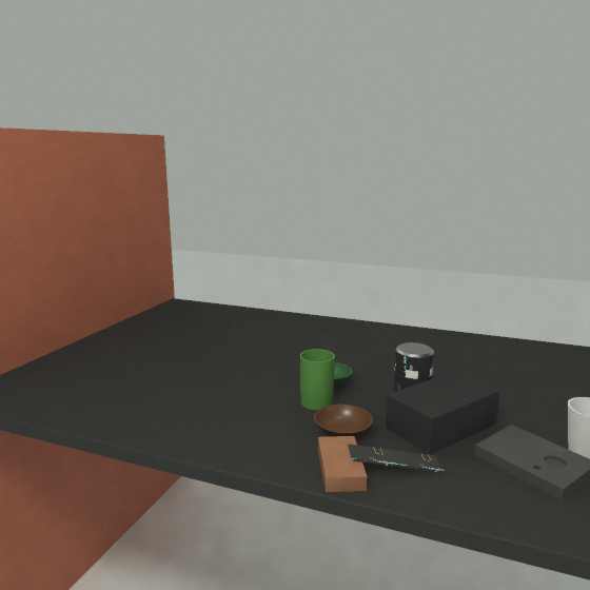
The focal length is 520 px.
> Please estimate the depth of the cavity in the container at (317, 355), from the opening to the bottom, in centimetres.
9.9
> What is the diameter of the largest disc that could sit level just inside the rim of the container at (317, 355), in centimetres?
6.3
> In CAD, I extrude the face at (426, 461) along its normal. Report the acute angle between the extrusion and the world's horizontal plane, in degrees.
80
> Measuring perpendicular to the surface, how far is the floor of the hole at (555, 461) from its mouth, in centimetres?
0.5
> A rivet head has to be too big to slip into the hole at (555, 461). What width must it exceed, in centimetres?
3.2
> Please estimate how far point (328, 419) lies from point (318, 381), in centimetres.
7.5
